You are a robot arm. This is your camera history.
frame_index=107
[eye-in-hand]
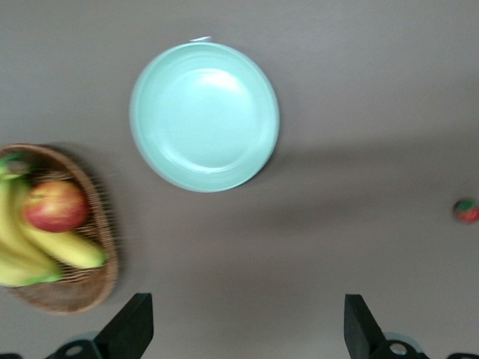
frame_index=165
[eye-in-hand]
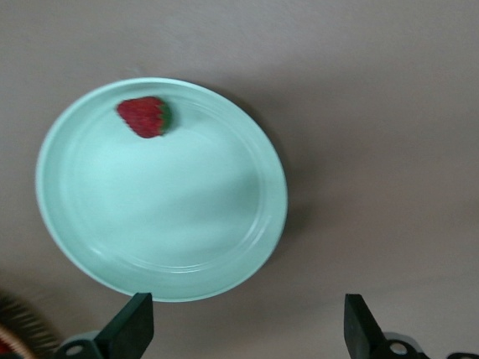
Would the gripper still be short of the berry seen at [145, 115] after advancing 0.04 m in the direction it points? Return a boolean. True
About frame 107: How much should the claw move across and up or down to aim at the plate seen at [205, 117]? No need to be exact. Left by 0.08 m and up by 0.12 m.
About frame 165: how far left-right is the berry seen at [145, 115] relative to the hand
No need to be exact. Left by 0.08 m.
